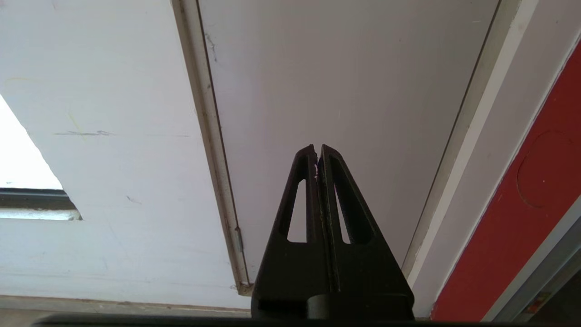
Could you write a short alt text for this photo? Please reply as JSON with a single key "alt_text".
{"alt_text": "A black gripper with closed fingers in front of a pale door set in a scuffed white wall, with a red strip on the right."}
What is the distance between the camera and the surface at (401, 223)? Measure in millimeters.
833 millimeters
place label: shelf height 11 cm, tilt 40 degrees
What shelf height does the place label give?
11 cm
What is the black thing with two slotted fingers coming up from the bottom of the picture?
It is the robot's or hand-held tool's gripper, with its fingers closed together.
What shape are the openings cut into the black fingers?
Long, narrow, tapering slots
